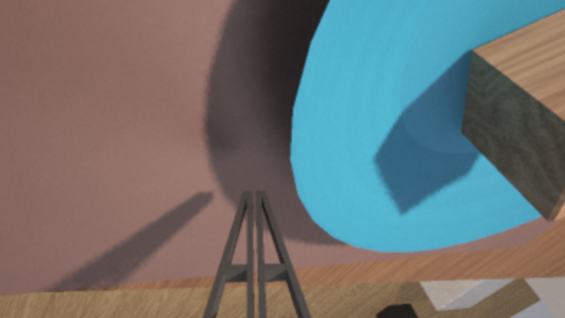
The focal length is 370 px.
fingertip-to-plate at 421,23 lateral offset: right: 51 millimetres
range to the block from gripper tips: 90 millimetres
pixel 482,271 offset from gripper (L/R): right: 203 millimetres
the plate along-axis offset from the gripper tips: 20 millimetres
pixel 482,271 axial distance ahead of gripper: 105 millimetres
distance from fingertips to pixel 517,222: 156 millimetres
